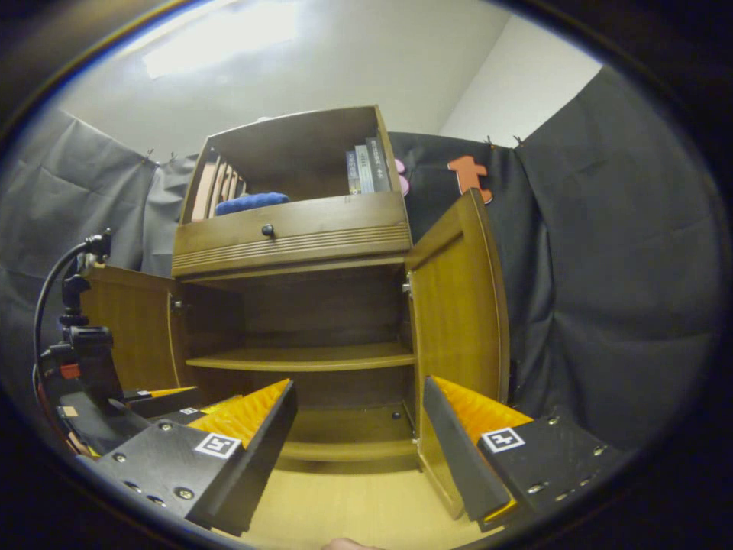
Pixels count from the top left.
Looking at this photo, what's the depth of the spot at (244, 270)? Round it. 46 cm
Looking at this photo, what's the depth of the spot at (407, 186)? Round it. 98 cm
Looking at this photo, what's the depth of the spot at (405, 211)? Round it. 50 cm
Looking at this photo, what's the depth of the spot at (366, 101)? Round it. 193 cm
Looking at this photo, what's the depth of the spot at (327, 127)? Round it. 70 cm
Looking at this photo, what's the depth of the spot at (237, 426)? Round it. 8 cm
